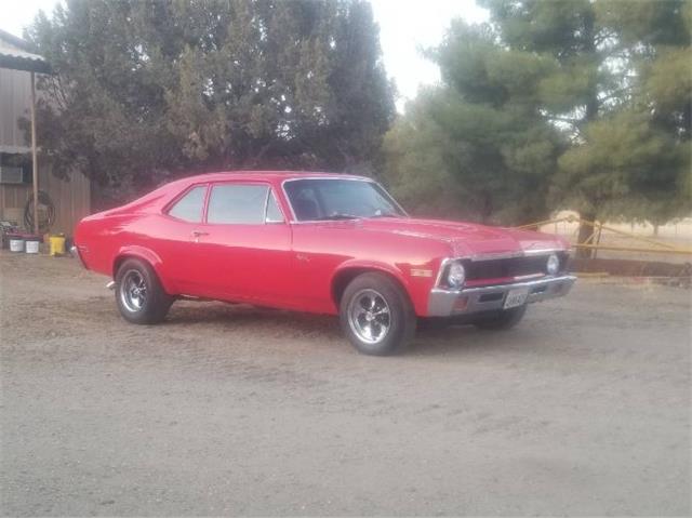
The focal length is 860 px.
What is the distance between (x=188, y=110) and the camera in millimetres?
14719

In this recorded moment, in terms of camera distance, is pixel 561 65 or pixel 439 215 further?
pixel 439 215

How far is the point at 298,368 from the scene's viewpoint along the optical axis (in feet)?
21.7

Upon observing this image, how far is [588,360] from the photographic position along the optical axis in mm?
6879

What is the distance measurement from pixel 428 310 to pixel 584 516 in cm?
292

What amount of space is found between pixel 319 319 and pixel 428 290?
101 inches

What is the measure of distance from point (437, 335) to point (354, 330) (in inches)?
47.5

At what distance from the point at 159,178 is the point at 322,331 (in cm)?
1010

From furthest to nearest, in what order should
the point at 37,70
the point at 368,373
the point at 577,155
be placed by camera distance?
the point at 37,70 → the point at 577,155 → the point at 368,373

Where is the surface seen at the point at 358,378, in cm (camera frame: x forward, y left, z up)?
(621, -9, -86)

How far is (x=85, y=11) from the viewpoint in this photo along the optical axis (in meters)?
16.2

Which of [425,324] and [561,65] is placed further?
[561,65]

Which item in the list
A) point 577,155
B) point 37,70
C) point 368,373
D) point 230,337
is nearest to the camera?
point 368,373

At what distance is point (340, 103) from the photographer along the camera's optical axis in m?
16.0

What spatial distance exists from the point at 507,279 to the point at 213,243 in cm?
270

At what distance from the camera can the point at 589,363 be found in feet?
22.2

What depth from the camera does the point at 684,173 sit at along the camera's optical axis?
13672mm

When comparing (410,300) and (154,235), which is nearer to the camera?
(410,300)

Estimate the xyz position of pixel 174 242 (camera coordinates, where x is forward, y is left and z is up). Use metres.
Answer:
(8.21, 1.63, 0.16)

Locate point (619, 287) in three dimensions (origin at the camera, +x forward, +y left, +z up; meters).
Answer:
(11.91, -3.77, -0.38)

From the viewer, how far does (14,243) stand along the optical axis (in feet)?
52.6

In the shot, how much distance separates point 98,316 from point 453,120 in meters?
8.06

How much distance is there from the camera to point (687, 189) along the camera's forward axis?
44.8ft
